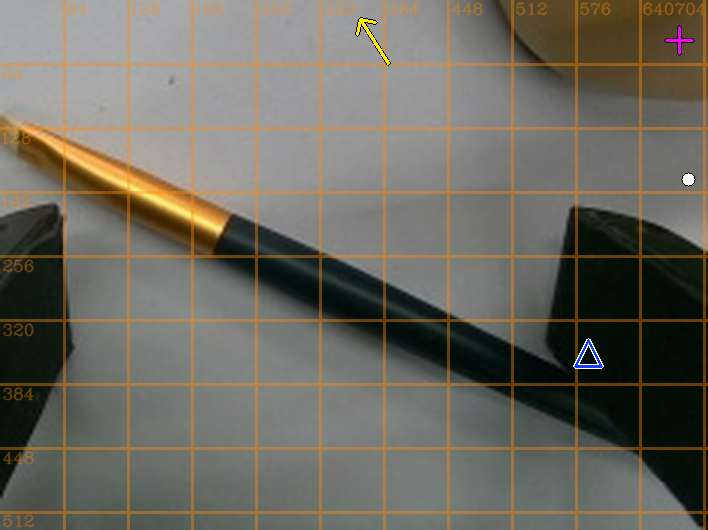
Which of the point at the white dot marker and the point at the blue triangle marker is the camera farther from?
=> The point at the white dot marker.
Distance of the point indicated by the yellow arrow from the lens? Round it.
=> 11 cm.
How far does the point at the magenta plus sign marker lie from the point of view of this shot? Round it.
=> 9 cm.
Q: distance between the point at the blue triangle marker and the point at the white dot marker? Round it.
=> 5 cm.
